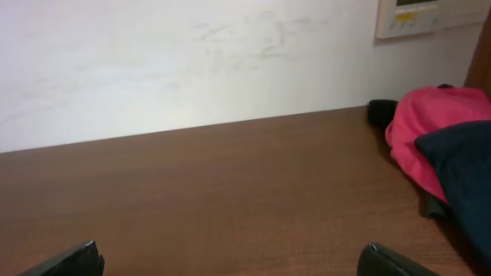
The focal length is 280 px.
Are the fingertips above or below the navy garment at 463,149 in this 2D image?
below
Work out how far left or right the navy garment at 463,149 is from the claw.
29.0 cm to the right
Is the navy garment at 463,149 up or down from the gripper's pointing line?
down
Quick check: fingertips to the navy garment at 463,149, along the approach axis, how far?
approximately 24.5 cm
